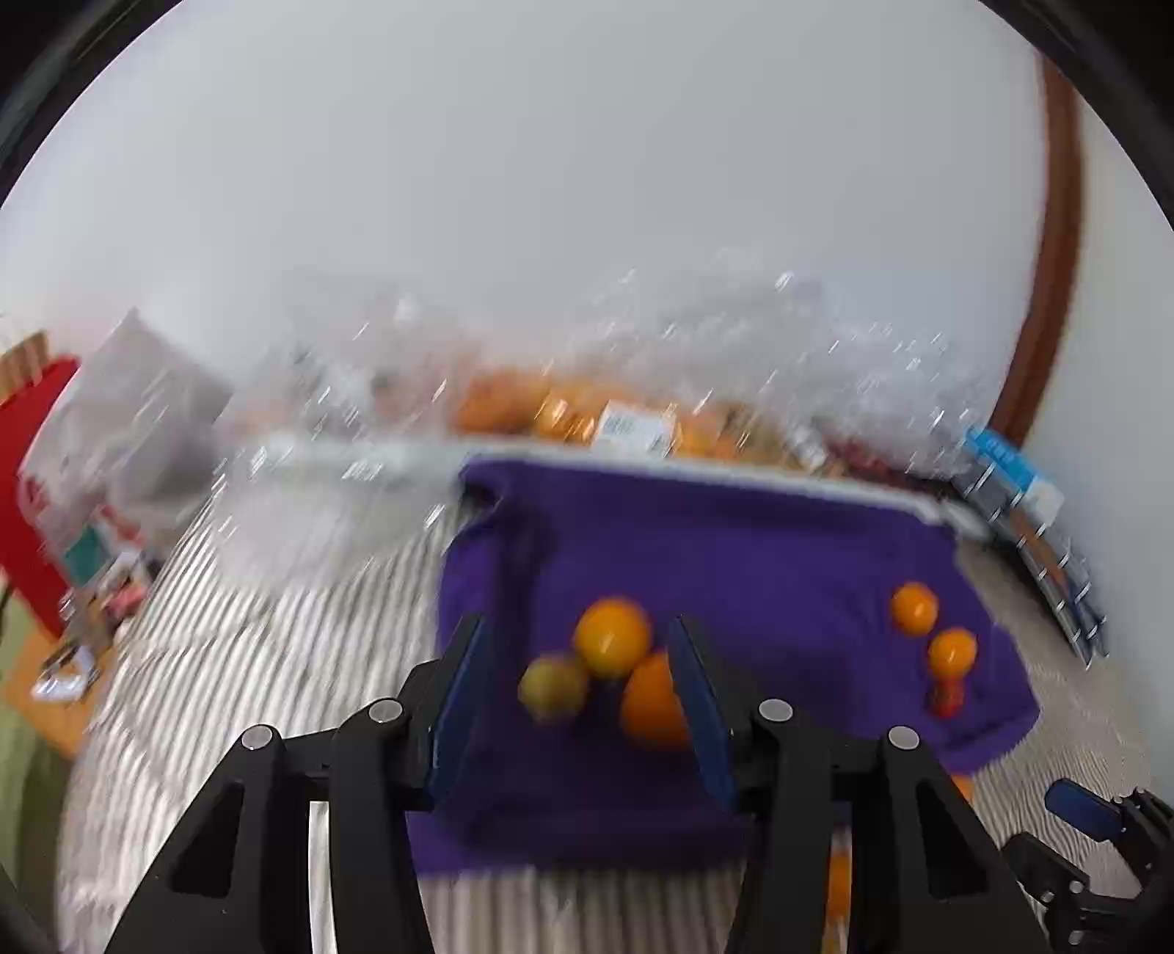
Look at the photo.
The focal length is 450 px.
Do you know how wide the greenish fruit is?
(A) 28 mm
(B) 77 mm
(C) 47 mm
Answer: (A) 28 mm
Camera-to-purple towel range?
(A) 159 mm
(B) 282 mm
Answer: (B) 282 mm
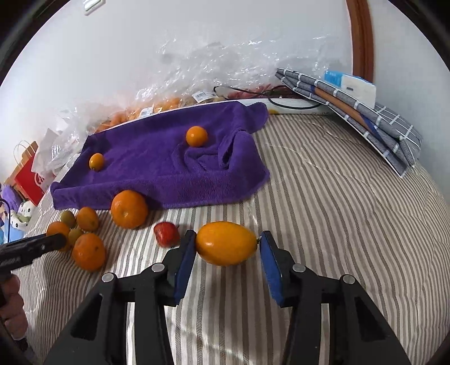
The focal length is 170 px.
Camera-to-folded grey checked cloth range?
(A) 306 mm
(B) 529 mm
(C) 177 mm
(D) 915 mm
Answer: (C) 177 mm
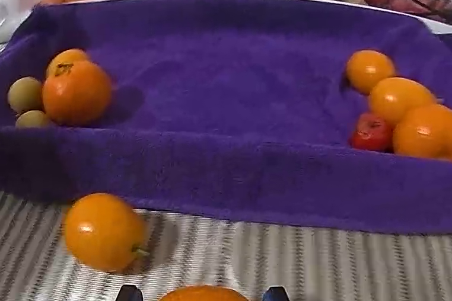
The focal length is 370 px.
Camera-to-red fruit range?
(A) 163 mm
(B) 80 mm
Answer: (A) 163 mm
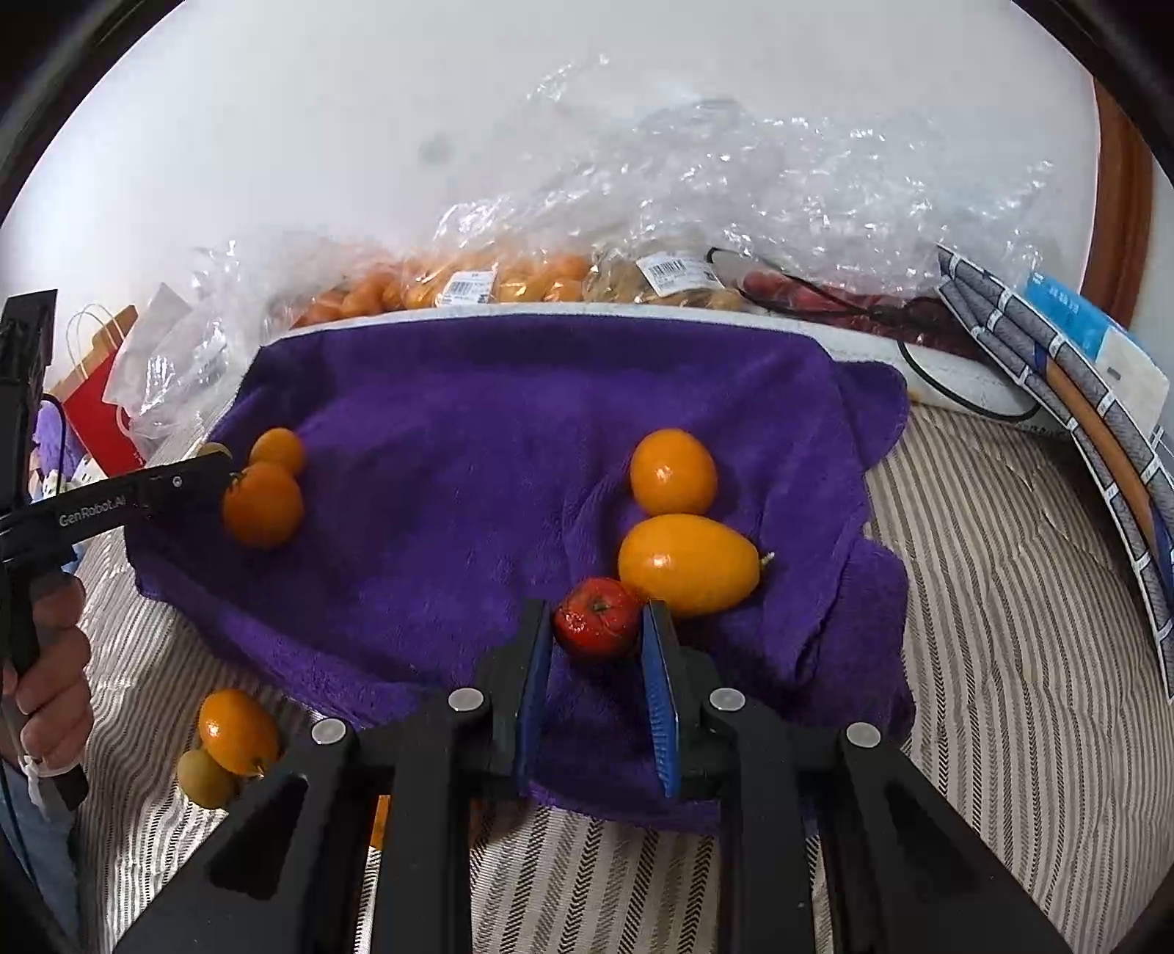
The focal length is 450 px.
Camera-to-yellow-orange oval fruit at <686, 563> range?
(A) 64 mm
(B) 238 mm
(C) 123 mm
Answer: (C) 123 mm
